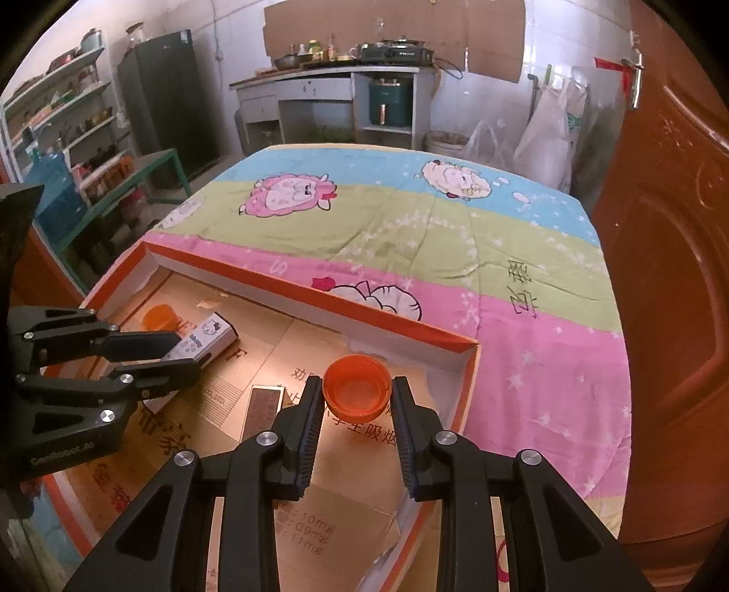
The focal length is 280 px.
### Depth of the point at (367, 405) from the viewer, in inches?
Its depth is about 4.5 in.

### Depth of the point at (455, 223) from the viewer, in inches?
Its depth is about 9.6 in.

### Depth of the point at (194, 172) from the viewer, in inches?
Its depth is about 79.9 in.

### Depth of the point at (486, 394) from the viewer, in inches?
Its depth is about 5.7 in.

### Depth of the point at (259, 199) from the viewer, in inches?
Its depth is about 11.7 in.

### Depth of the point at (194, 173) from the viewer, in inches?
Its depth is about 80.2 in.

